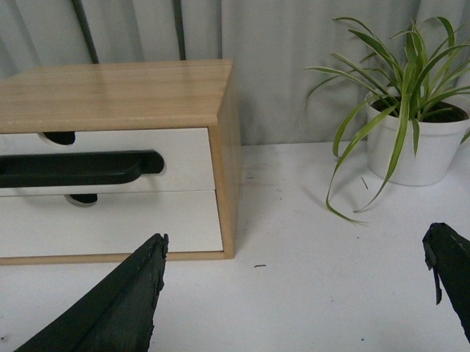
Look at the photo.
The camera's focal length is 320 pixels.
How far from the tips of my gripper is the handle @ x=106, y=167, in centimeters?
29.6 cm
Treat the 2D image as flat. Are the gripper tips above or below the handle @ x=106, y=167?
below
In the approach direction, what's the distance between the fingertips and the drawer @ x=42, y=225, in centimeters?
24.2 cm
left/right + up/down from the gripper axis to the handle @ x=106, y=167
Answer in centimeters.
left: 17.1 cm / down: 10.6 cm
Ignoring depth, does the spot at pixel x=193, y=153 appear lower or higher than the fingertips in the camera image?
higher
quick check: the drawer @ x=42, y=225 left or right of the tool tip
left
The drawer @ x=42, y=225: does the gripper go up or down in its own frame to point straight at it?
down
